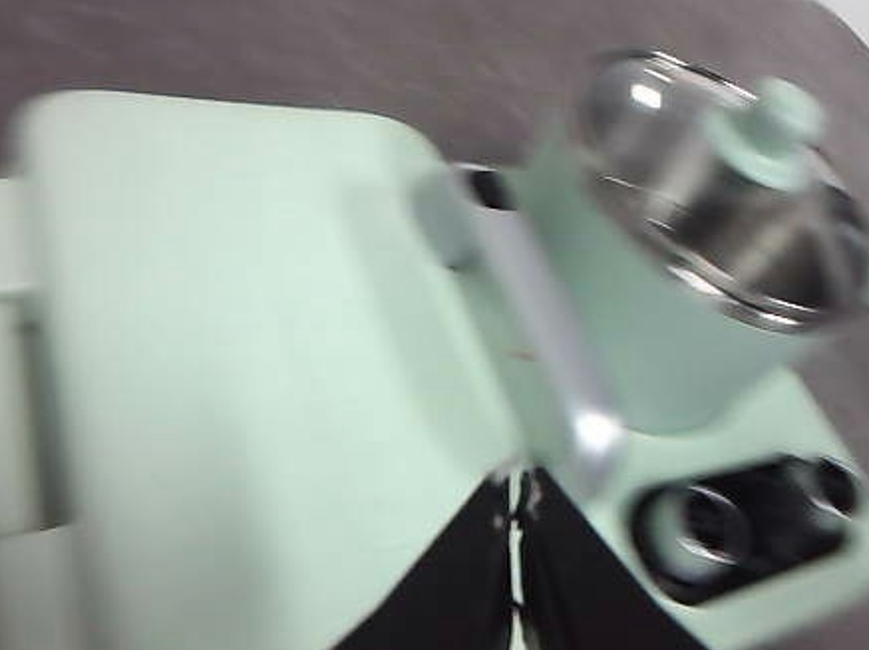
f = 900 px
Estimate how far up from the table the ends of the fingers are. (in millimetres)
228 millimetres.
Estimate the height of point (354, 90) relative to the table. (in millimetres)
0 millimetres.
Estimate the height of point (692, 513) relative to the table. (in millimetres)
74 millimetres.
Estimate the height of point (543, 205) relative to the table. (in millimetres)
113 millimetres.
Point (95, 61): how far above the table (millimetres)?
0 millimetres.
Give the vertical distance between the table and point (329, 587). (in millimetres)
87 millimetres.
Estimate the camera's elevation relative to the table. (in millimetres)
325 millimetres.
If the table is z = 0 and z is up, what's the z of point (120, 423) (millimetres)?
85 millimetres.
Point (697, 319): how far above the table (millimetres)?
127 millimetres.
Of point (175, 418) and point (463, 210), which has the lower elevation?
Point (175, 418).
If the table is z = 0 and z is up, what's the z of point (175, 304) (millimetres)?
86 millimetres.
